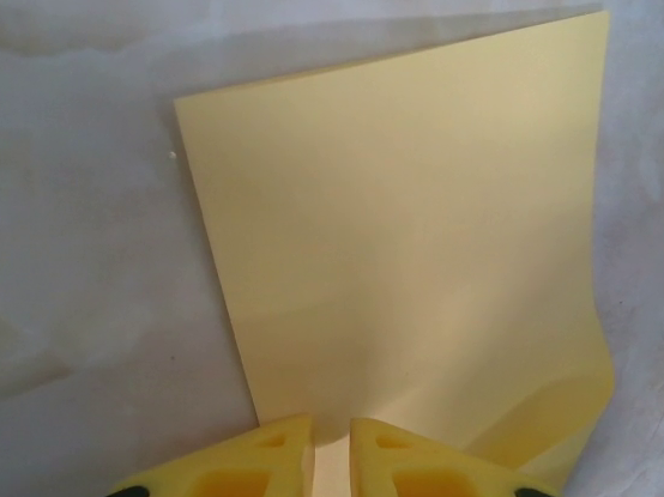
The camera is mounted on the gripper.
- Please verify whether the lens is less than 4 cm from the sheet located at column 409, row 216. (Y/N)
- N
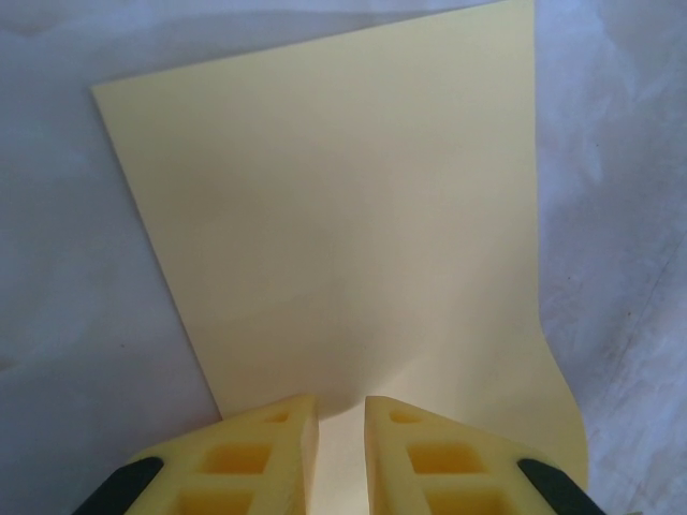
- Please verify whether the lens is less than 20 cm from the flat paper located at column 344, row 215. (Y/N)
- Y
